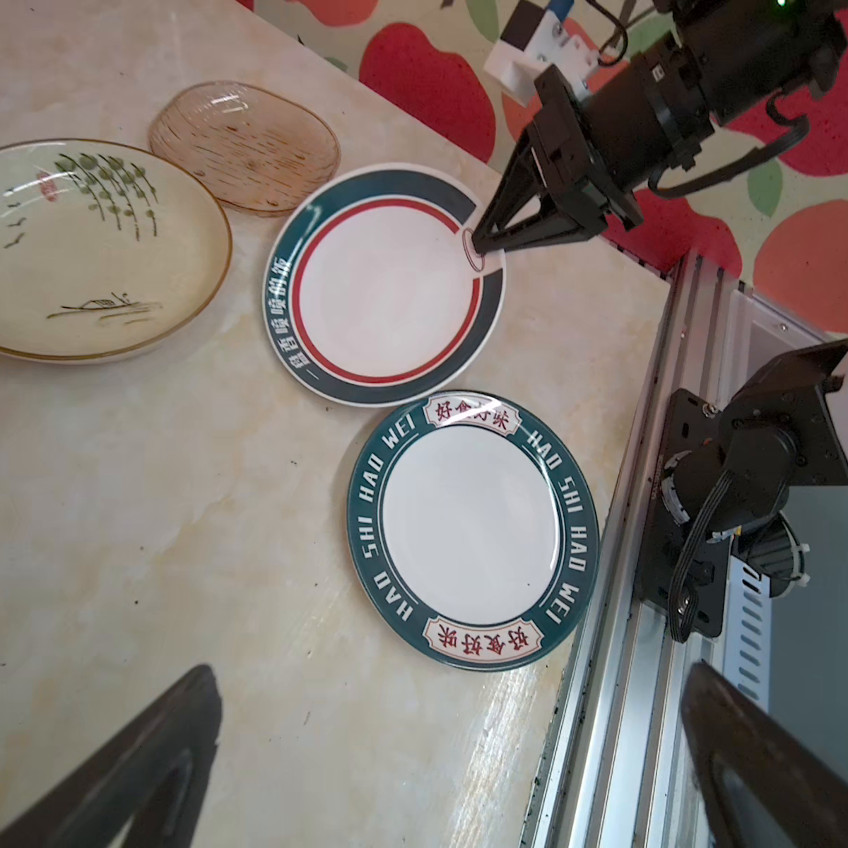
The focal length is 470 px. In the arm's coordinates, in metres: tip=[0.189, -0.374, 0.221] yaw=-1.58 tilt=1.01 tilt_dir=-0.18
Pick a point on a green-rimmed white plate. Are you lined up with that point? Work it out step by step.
Green-rimmed white plate: at (473, 522)
Going straight down, the gripper lands at: (350, 702)
Offset right in the picture ≈ 0.075 m
Offset up in the picture ≈ 0.103 m
Picture right, in the arm's axes = (cos(yaw), sin(yaw)) = (cos(-1.58), sin(-1.58)) = (-0.009, -1.000)
Picture up, in the arm's axes = (-sin(yaw), cos(yaw)) = (1.000, -0.009)
Move = offset right × picture right + offset up × picture up = 0.075 × (-0.009, -1.000) + 0.103 × (1.000, -0.009) = (0.102, -0.076) m
Goal = tip + move = (0.189, -0.374) + (0.102, -0.076) = (0.291, -0.450) m
Length of the move = √(0.102² + (-0.076)²) = 0.127 m
Lined up (within 0.02 m)? 0.127 ≥ 0.02, so no
